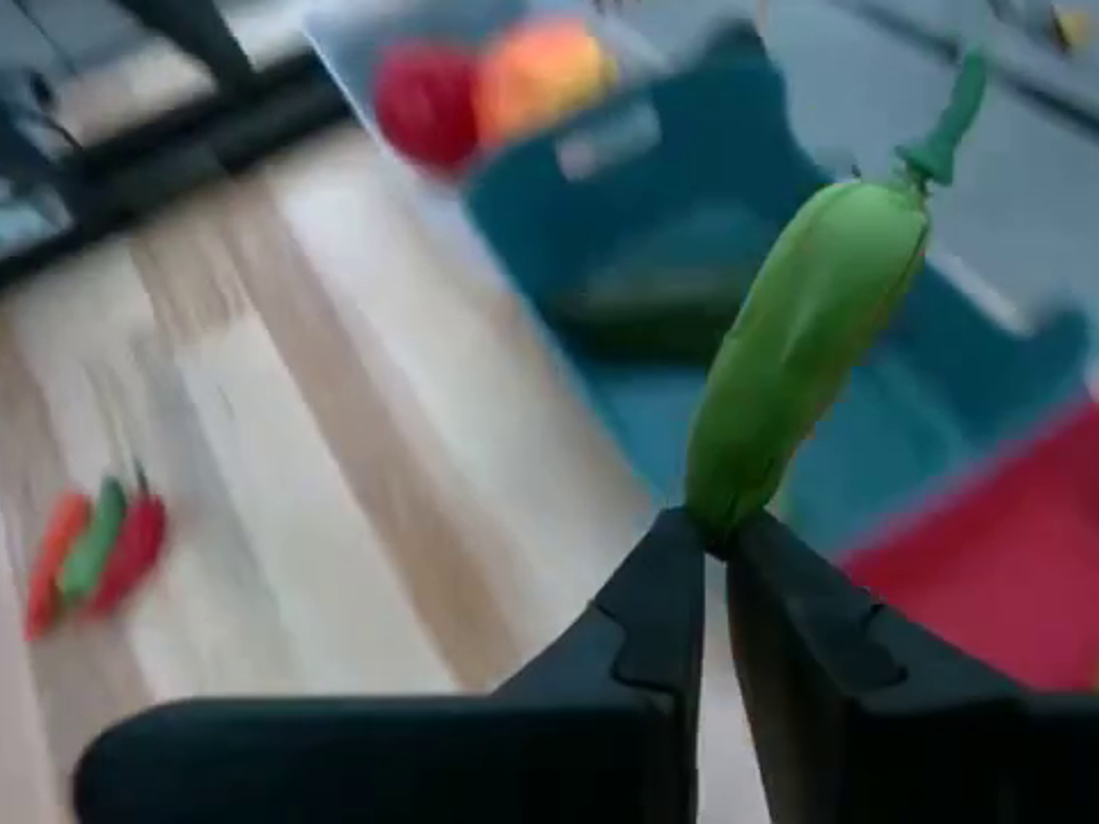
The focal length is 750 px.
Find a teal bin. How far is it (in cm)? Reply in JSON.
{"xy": [669, 179], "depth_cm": 33.8}
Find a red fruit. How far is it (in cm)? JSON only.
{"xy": [427, 69], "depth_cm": 35.0}
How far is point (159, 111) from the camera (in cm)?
43.9
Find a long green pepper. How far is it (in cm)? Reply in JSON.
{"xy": [90, 550], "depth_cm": 29.2}
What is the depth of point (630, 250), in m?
0.35
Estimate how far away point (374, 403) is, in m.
0.33
